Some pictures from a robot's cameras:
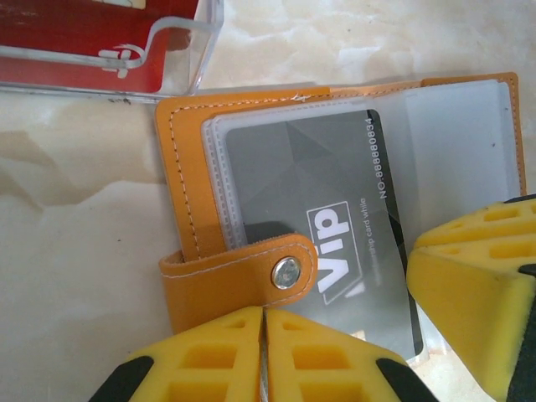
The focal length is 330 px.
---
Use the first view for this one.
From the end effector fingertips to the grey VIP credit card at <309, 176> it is 1.8 inches.
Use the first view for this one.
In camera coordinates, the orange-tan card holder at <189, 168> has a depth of 3.6 inches.
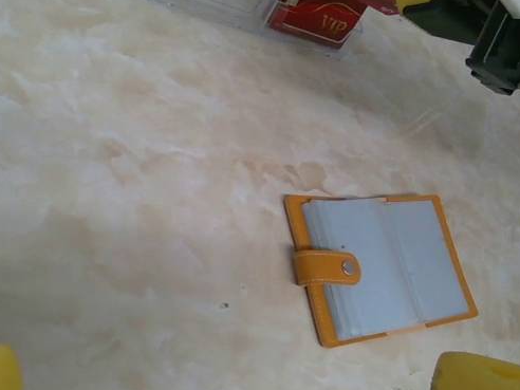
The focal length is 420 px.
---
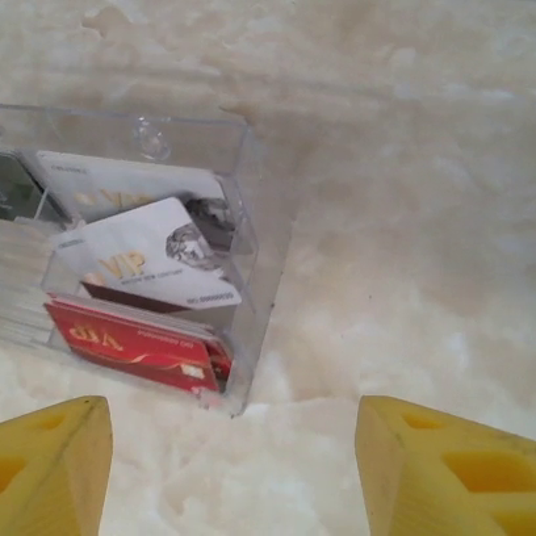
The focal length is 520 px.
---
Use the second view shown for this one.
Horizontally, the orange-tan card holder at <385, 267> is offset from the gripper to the right.
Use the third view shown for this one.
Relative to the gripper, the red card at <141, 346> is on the left.
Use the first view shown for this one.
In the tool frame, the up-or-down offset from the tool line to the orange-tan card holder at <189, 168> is 1.6 inches up.
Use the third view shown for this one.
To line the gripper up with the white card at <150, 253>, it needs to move 1.3 inches to the left.
